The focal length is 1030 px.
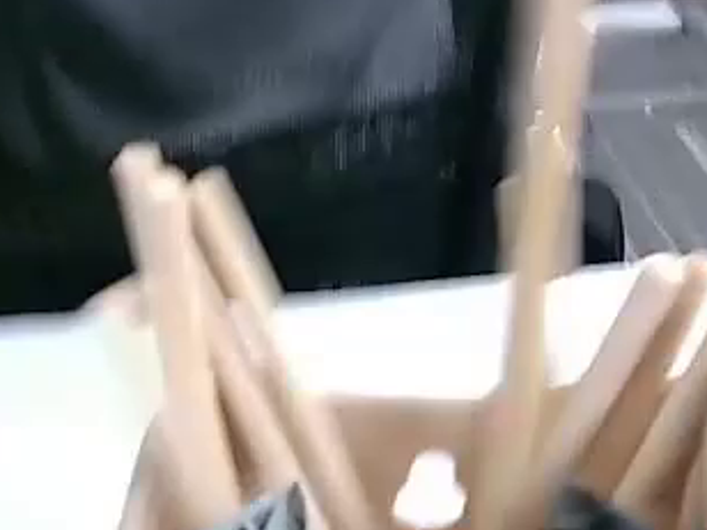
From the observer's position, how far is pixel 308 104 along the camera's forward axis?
676mm

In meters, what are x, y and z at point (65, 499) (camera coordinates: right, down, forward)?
(-0.097, 0.079, 0.345)

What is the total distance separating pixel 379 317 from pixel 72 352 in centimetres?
12.1

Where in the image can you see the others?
[203,306]

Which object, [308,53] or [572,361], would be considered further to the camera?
[308,53]

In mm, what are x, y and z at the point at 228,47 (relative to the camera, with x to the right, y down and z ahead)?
(-76, -132, 638)

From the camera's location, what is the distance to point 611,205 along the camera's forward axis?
84.1 centimetres

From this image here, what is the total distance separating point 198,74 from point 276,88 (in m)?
0.051

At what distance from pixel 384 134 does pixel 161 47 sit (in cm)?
15.9

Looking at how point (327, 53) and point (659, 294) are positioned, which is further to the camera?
point (327, 53)

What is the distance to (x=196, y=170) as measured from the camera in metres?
0.683

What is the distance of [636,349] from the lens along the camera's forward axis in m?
0.148

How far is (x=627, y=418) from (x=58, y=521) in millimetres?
240

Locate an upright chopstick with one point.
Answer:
(542, 205)

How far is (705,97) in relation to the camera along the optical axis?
6.180ft

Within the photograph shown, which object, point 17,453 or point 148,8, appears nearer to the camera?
point 17,453

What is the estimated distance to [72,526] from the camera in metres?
0.337

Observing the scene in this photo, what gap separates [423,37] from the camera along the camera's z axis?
671 mm

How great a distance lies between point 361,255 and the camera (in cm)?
74.8
